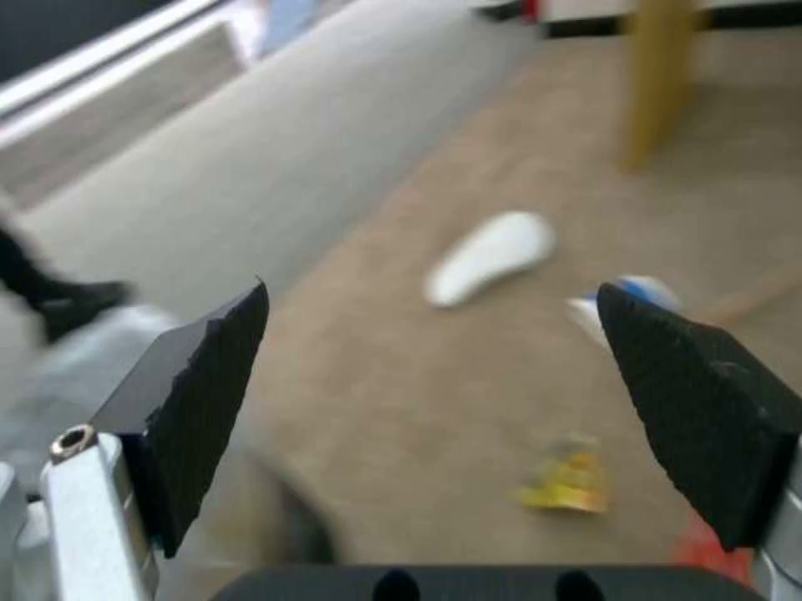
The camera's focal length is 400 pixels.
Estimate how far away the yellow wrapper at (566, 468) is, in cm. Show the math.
Real span ≈ 9.3 cm
Edges: (563, 509), (569, 436)
Apparent span = √((569 - 563)² + (509 - 436)²) = 73 px
Distance = focal length · real span / apparent span = 400 · 9.3 / 73 = 51.0 cm
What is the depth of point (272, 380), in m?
0.825
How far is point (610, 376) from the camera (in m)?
0.604
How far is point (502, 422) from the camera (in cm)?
61.3
